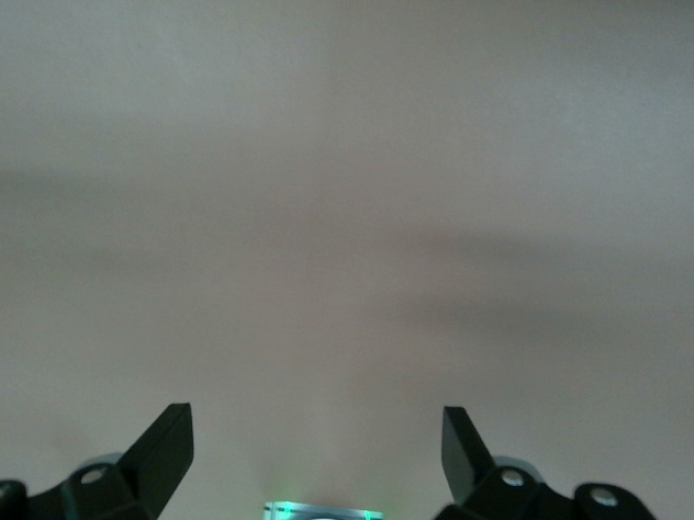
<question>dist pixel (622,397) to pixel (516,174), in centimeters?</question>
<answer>37.9 centimeters</answer>
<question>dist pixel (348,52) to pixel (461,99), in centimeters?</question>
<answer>14.4 centimeters</answer>
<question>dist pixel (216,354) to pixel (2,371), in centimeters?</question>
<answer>31.4 centimeters</answer>
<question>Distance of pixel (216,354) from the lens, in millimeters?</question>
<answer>605 millimeters</answer>
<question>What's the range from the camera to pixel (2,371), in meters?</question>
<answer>0.613 meters</answer>
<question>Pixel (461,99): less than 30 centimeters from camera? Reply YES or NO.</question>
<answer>NO</answer>
